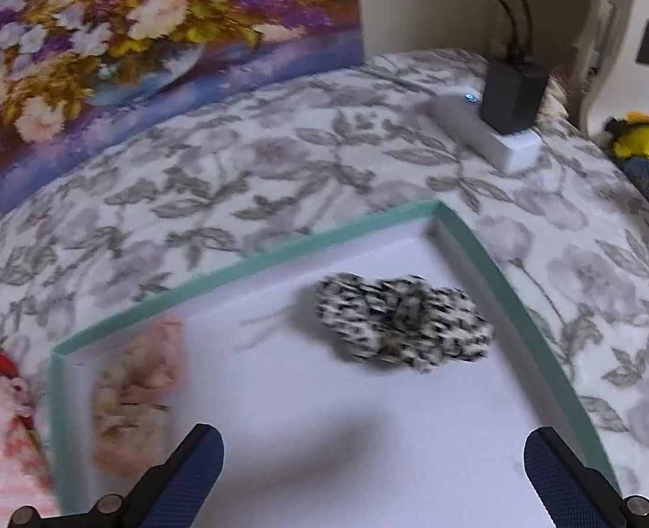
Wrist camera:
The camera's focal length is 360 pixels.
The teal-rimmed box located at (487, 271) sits 8 inches from the camera.
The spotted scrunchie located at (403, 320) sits 7 inches from the camera.
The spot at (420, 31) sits 19 inches from the camera.
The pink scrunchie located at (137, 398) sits 7 inches from the camera.
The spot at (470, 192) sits 11 inches from the camera.
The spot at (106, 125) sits 16 inches from the camera.
